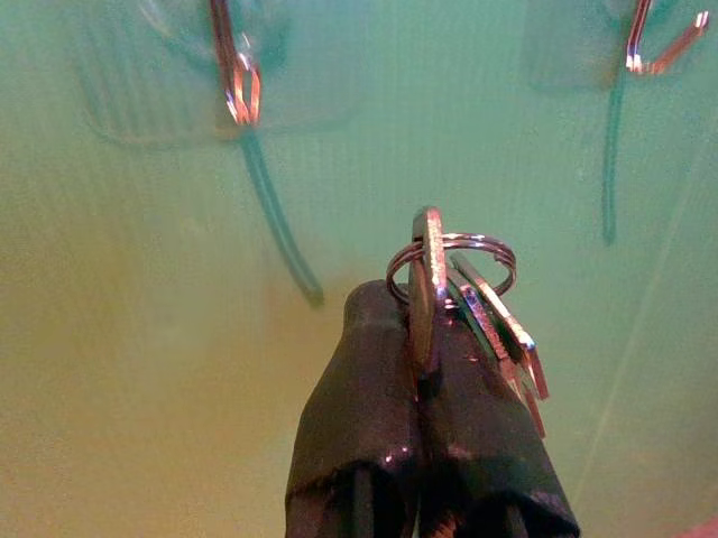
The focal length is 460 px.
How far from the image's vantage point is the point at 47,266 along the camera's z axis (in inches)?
3.81

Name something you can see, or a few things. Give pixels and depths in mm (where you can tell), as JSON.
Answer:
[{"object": "hook", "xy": [238, 79], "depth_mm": 90}, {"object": "ring", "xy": [451, 268]}]

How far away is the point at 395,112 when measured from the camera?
10.8 centimetres

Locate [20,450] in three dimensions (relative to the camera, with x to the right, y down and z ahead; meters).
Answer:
(-0.089, 0.047, 0.119)

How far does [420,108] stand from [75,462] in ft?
0.433

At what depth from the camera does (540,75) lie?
11.7 centimetres

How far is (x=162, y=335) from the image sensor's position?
0.376 ft

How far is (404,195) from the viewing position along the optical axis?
0.388 feet

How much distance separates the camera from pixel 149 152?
0.091 metres

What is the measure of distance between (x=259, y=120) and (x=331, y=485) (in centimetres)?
7.2

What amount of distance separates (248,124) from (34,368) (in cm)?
7.7

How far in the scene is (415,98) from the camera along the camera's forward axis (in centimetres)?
10.9

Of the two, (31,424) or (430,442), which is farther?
(31,424)

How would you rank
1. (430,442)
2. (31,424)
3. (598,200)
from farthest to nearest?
1. (598,200)
2. (31,424)
3. (430,442)

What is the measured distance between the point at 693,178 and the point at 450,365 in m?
0.136

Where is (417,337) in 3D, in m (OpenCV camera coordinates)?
(0.009, 0.011, 0.074)

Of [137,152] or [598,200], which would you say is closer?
[137,152]

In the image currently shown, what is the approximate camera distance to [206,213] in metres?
0.102
